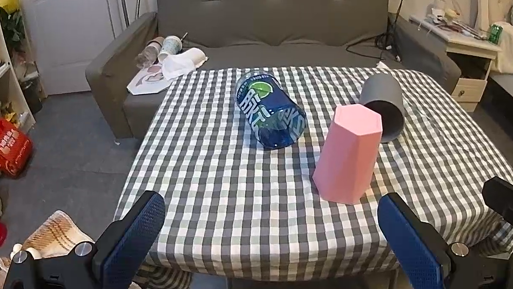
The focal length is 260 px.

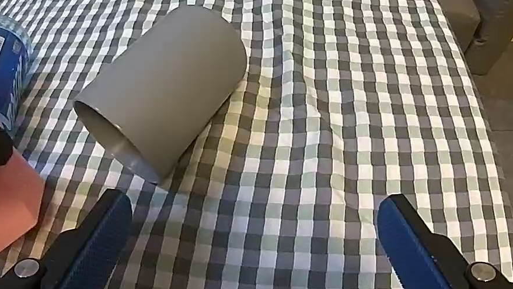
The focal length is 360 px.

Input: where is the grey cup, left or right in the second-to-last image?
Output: right
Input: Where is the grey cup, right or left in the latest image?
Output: left
